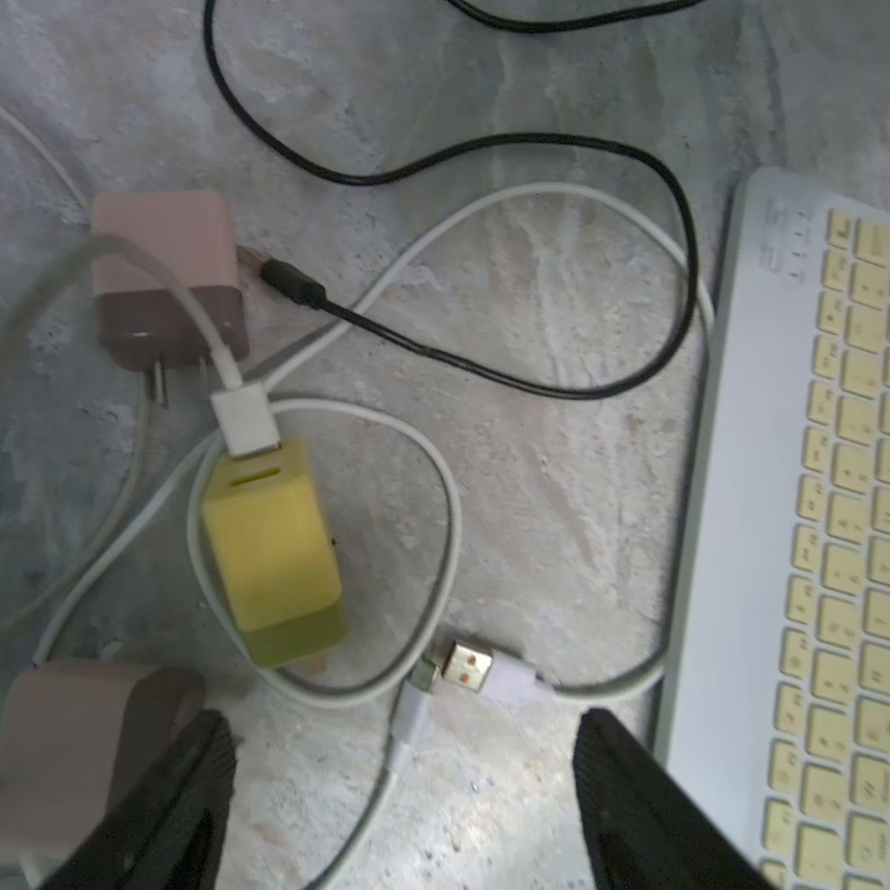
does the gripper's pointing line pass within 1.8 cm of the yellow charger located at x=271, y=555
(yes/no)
no
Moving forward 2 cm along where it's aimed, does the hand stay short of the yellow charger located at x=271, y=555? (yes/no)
yes
